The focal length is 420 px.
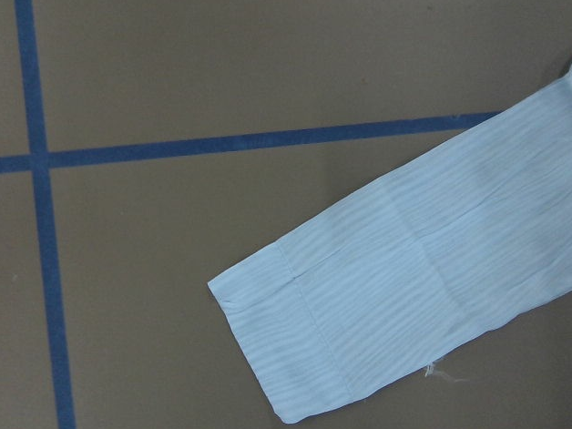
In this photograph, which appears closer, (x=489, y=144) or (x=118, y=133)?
(x=118, y=133)

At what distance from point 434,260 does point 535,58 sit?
16.1 cm

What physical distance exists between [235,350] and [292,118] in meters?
0.151

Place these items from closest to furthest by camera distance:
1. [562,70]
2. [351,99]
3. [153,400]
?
1. [153,400]
2. [351,99]
3. [562,70]

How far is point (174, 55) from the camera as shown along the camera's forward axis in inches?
10.48

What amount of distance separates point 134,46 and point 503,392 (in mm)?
330

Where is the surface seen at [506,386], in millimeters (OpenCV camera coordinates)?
(150, 117, 285)

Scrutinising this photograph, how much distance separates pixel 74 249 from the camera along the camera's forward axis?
25.4 centimetres

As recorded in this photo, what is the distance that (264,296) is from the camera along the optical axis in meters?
0.264

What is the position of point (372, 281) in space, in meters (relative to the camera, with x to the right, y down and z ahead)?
(0.056, 0.044, 0.273)

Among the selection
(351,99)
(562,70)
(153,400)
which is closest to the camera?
(153,400)

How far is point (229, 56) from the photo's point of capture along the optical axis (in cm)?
27.0

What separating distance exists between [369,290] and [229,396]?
0.110 m

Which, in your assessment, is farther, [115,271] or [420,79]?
[420,79]

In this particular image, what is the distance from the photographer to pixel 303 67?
27.6cm

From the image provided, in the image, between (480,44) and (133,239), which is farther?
(480,44)

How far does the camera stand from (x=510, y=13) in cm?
29.6

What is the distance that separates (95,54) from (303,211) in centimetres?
16.1

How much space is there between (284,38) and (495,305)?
0.225 m

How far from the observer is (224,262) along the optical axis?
265 millimetres

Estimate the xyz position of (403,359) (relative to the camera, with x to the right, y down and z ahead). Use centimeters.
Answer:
(7.6, 9.4, 27.3)

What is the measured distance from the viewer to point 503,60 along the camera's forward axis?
0.965 feet

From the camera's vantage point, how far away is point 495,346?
0.935ft
